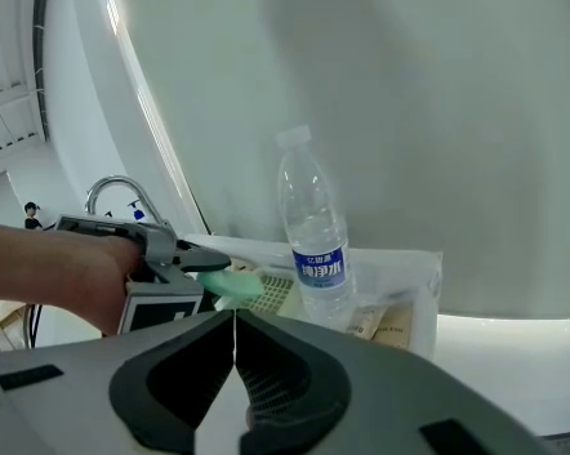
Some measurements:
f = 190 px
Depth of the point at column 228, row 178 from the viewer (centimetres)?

60.3 centimetres

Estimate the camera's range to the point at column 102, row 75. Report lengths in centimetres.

38.4 centimetres

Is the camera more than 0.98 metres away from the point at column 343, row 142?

no

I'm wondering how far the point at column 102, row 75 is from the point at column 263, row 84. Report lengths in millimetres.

621 millimetres

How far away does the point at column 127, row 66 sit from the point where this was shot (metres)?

0.459 metres

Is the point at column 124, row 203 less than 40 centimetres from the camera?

no

